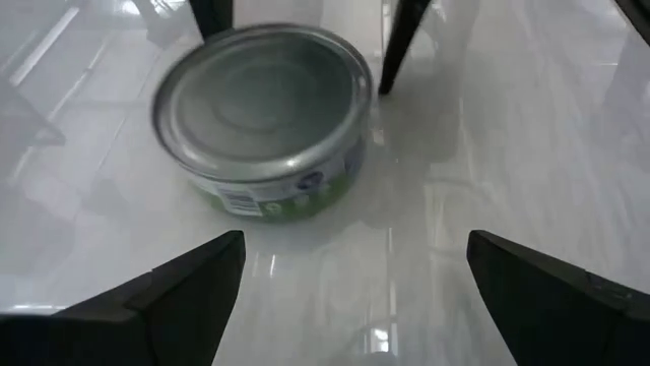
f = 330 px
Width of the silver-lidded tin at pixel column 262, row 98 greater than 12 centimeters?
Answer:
No.
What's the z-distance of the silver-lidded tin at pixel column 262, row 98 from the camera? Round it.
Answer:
0.13 meters.
